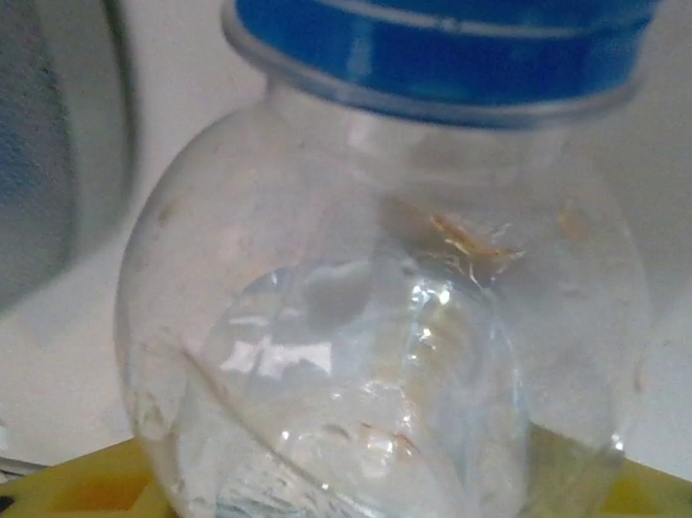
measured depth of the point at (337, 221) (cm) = 12.0
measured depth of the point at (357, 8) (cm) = 9.9
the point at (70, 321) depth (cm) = 24.8
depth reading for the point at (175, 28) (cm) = 11.9
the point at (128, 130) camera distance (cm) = 14.5
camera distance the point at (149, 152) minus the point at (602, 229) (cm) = 4.9
